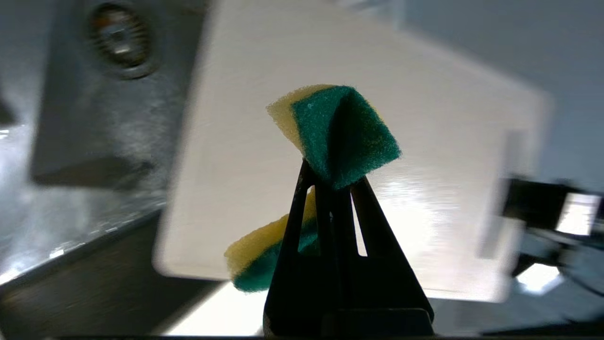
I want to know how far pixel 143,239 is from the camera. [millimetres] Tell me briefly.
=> Close to 432 mm.
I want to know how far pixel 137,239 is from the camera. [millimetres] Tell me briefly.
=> Close to 431 mm.
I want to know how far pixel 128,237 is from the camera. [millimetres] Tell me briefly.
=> Close to 429 mm.
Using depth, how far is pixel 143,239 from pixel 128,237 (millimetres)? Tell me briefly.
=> Close to 19 mm.
